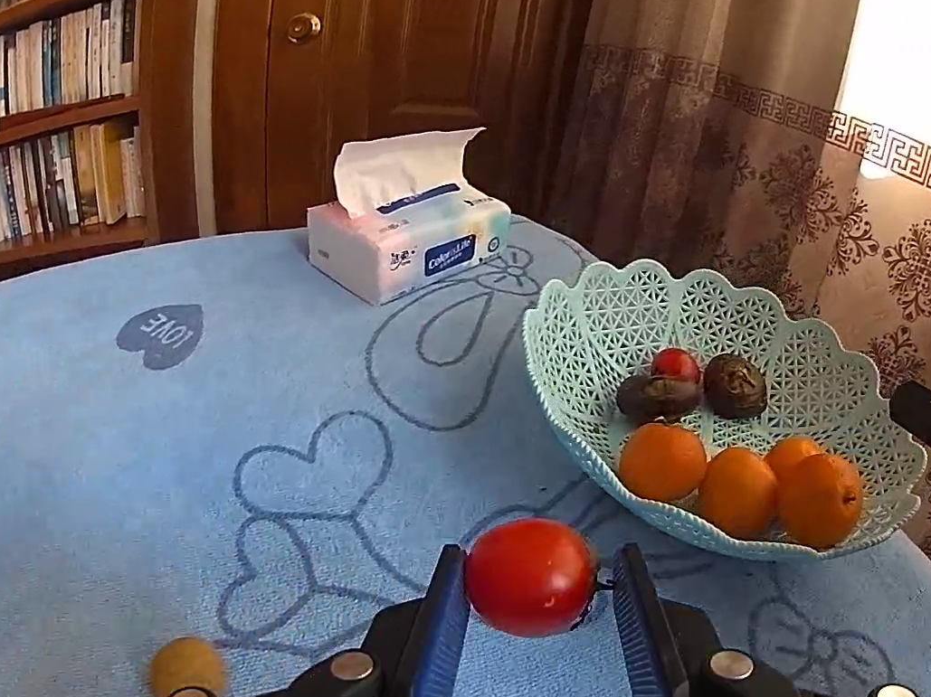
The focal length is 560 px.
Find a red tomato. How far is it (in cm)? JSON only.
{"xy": [530, 576], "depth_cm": 10.8}
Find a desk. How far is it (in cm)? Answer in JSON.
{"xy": [94, 454], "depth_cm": 20.5}
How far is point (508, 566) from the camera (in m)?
0.110
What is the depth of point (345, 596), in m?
0.189
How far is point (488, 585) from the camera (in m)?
0.110
